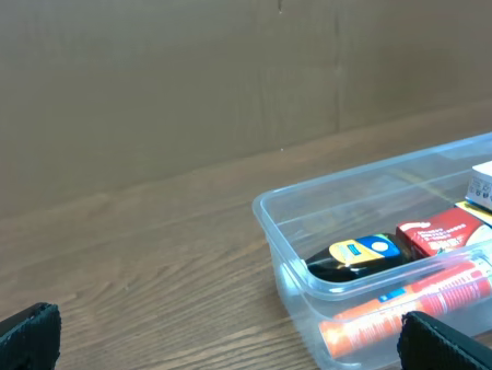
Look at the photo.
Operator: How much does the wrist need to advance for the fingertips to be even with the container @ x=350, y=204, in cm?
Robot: Around 22.5 cm forward.
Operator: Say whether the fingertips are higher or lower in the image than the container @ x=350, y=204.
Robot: The fingertips are lower in the image.
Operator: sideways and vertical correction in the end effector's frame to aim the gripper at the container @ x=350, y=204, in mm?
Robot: To center the container @ x=350, y=204 on the tool axis, the gripper moves 114 mm to the right and 78 mm down.
